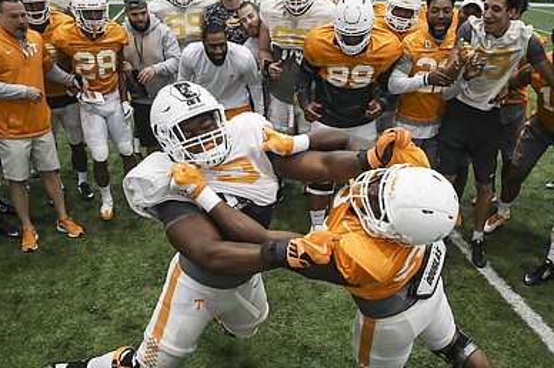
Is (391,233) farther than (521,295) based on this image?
No

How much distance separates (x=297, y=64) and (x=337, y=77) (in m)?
1.39

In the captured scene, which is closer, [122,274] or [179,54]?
[122,274]

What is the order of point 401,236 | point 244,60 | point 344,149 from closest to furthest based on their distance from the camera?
point 401,236, point 344,149, point 244,60

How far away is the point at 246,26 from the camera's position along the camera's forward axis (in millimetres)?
7418

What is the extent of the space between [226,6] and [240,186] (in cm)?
546

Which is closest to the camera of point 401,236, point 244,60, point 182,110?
point 401,236

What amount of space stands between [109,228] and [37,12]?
8.21ft

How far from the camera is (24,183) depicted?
6.10 metres

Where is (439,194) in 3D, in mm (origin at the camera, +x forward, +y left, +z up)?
(2495, -720, -52)

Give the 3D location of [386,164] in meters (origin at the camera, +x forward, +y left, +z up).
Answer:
(3.20, -0.62, 0.10)

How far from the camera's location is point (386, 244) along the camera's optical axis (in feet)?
9.05

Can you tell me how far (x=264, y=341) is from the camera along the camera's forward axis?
15.0ft

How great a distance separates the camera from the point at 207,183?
3.29 metres

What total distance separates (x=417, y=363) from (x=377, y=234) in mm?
2059

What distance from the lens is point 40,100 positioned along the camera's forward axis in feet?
19.5

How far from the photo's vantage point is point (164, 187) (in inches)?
119

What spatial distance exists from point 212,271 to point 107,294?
8.90 ft

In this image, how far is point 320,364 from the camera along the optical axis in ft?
14.1

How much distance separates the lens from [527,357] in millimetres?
4283

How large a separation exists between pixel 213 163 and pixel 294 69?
13.4 feet

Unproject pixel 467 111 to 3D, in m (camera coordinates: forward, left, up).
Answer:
(5.59, -1.87, 0.69)

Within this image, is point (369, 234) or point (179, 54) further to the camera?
point (179, 54)
